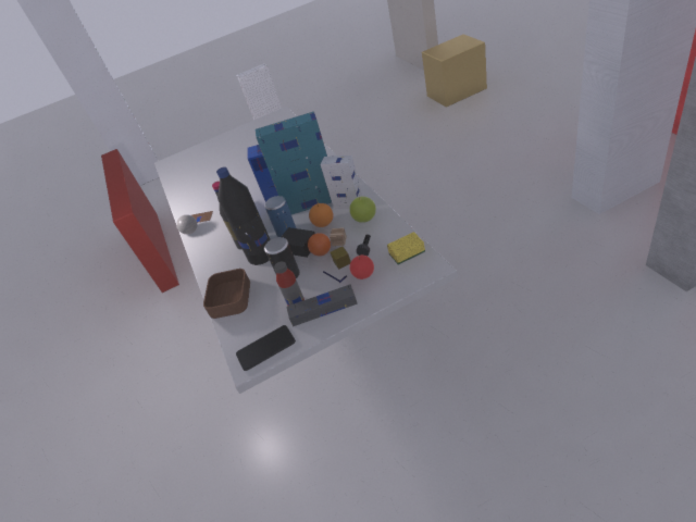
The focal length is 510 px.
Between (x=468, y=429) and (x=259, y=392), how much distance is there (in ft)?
2.563

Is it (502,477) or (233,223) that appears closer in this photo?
(233,223)

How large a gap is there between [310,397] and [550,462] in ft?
2.706

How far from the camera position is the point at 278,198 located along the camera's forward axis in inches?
60.06

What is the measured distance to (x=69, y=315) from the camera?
8.248ft

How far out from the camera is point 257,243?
1462 millimetres

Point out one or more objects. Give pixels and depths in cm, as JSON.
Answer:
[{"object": "ball", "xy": [319, 244], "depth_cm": 143.3}, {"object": "phone", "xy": [264, 347], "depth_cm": 126.5}, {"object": "box", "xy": [321, 305], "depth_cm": 128.8}, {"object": "sponge", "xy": [406, 248], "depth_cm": 136.7}]

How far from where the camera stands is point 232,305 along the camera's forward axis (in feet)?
4.456

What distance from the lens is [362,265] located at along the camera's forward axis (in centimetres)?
133.1

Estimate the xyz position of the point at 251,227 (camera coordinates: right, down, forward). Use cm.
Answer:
(-27.1, -9.3, 142.6)

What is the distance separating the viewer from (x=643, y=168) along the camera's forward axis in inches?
84.35

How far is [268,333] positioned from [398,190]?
1.526m

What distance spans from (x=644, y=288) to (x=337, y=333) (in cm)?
128.1

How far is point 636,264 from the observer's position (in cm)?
196.0

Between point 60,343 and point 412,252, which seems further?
point 60,343

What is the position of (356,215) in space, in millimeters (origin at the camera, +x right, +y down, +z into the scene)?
(24, -134, 1508)

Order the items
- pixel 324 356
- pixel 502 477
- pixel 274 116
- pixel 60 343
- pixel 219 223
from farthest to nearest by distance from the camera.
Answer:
1. pixel 60 343
2. pixel 274 116
3. pixel 324 356
4. pixel 219 223
5. pixel 502 477

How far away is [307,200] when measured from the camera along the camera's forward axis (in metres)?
1.636
